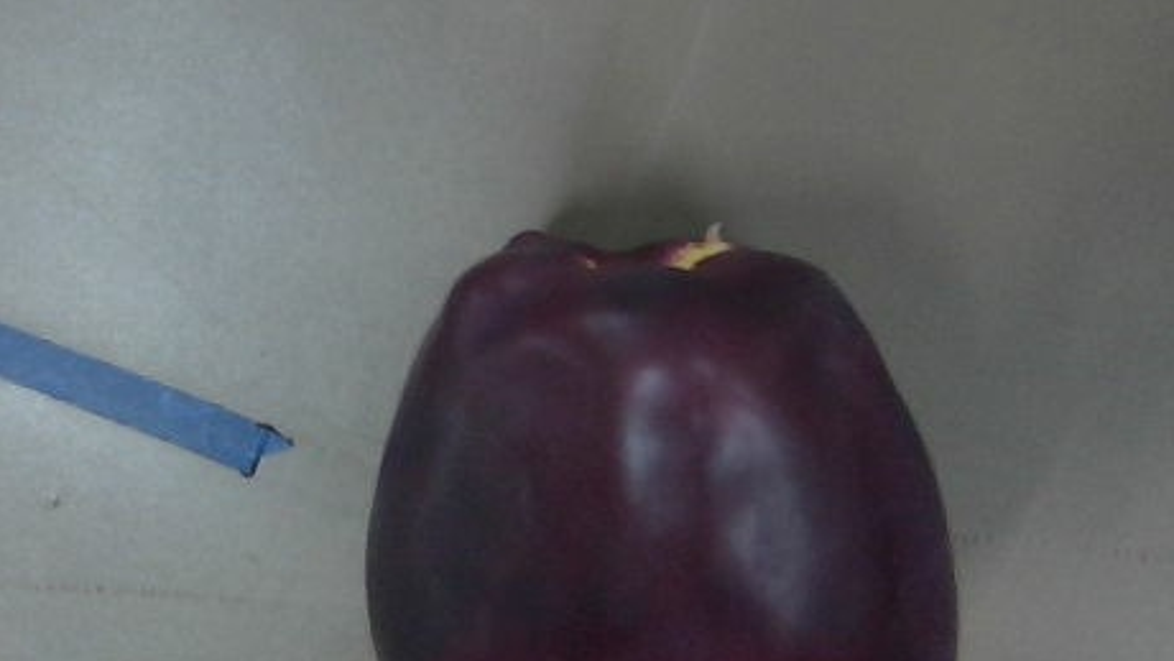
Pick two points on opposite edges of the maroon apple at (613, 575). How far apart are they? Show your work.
Physical size ≈ 7.7 cm
Endpoints: (366, 565), (955, 590)
Size in the image = √((955 - 366)² + (590 - 565)²) = 590 px
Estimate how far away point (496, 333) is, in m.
0.15
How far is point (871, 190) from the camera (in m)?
0.18
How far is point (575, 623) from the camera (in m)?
0.14
